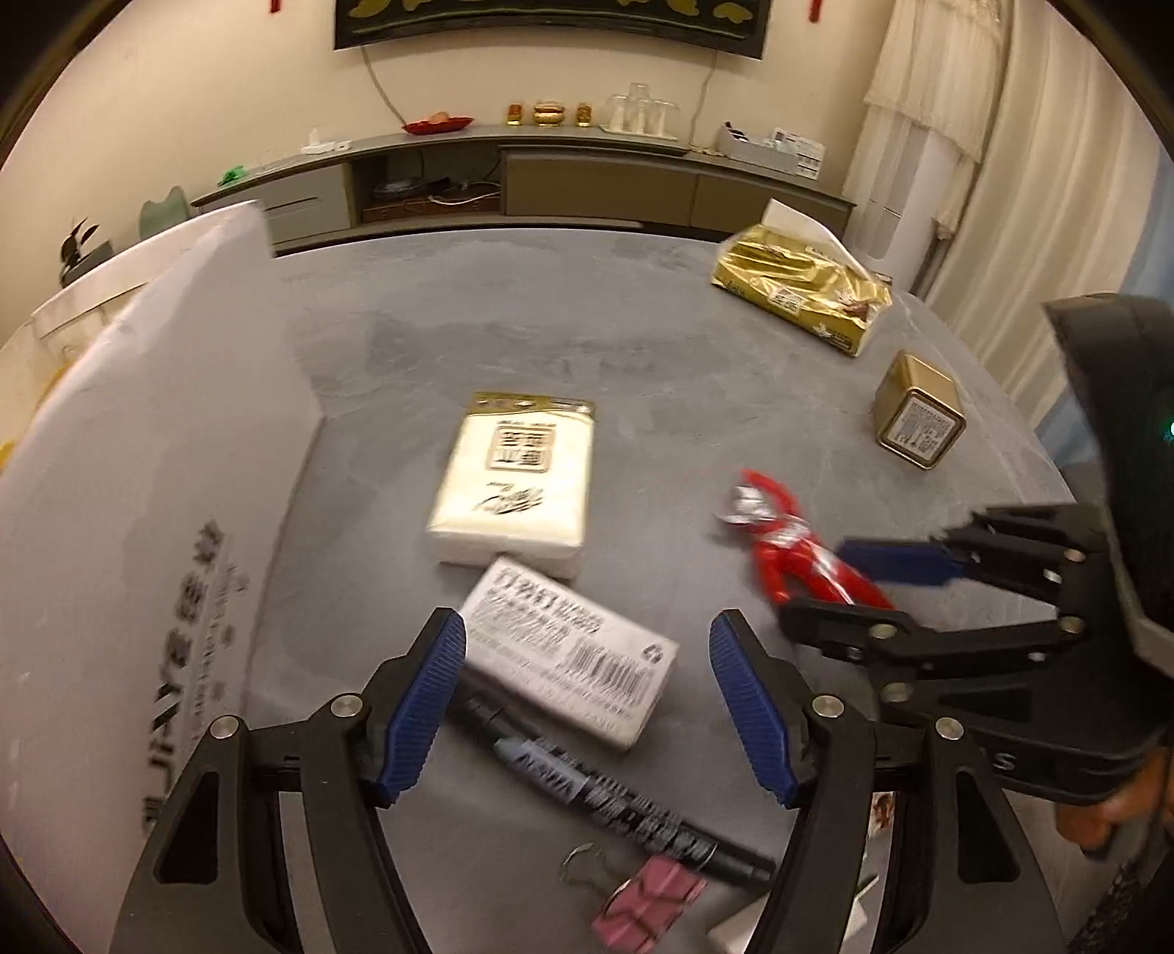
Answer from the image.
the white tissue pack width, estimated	0.053 meters.
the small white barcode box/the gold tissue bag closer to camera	The small white barcode box.
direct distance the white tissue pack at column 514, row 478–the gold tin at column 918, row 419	0.225 meters.
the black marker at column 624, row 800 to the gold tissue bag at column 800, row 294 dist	0.339 meters.
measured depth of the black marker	0.107 meters.
